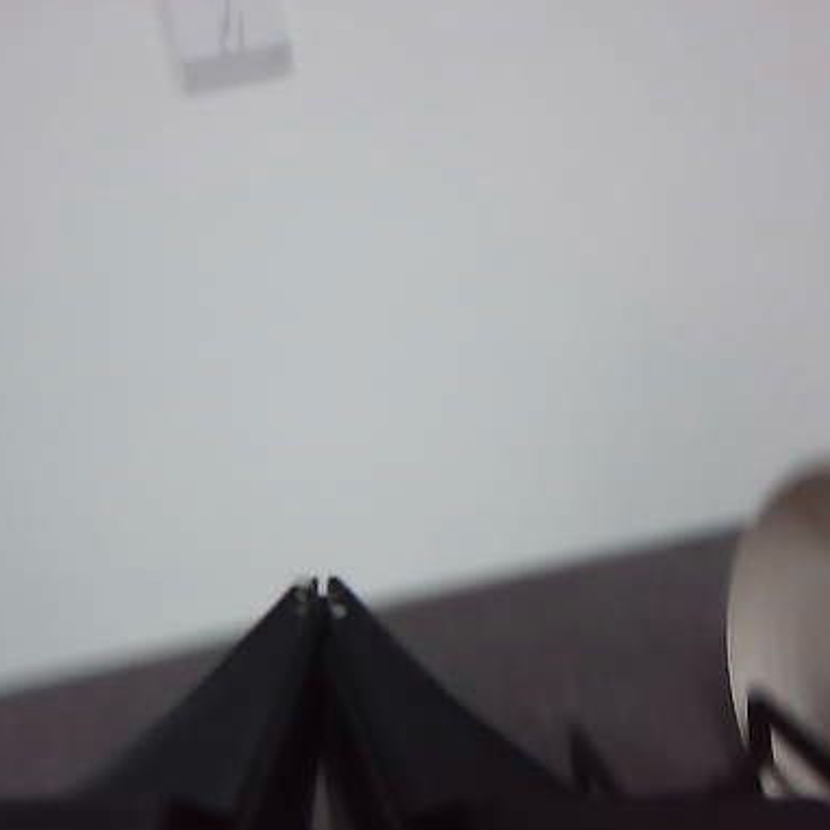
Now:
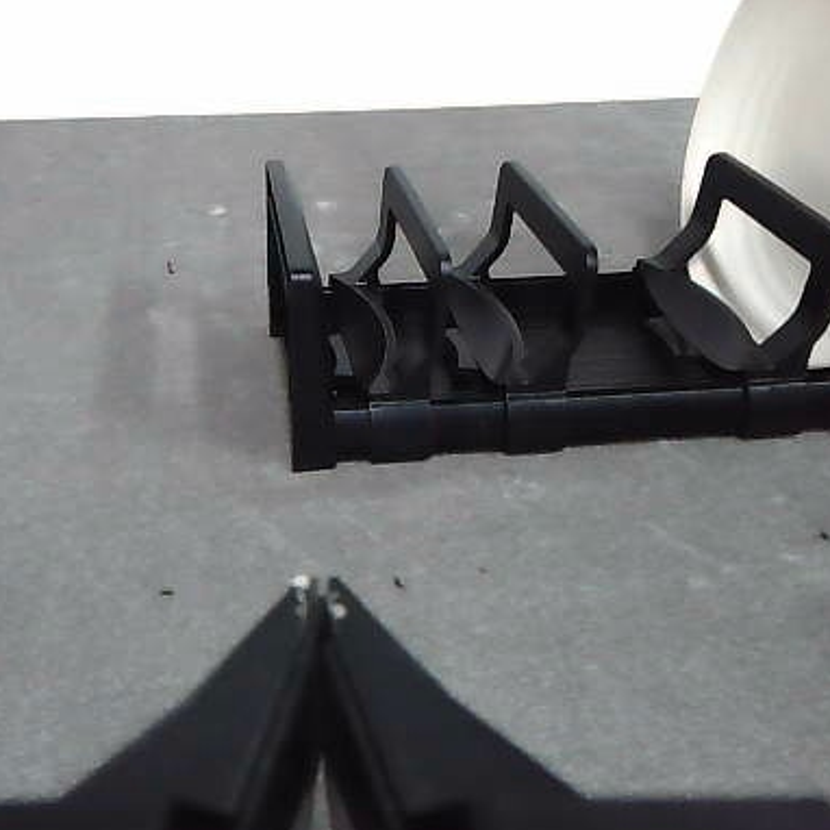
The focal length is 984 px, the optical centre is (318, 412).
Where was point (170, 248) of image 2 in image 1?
hidden
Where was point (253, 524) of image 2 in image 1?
out of view
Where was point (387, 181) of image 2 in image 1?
hidden
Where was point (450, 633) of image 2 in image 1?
out of view
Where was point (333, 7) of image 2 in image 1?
[394, 514]
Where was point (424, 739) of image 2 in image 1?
on the gripper
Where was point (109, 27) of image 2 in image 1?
[210, 564]
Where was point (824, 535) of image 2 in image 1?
out of view
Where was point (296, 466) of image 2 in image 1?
out of view
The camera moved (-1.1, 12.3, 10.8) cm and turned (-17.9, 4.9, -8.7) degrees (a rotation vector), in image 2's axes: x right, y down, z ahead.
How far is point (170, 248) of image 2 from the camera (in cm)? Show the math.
In image 1: hidden, so can't triangulate
Depth by eye ≈ 52.4 cm
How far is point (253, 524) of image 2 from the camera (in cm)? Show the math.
In image 1: out of view, so can't triangulate
Depth by eye ≈ 33.4 cm
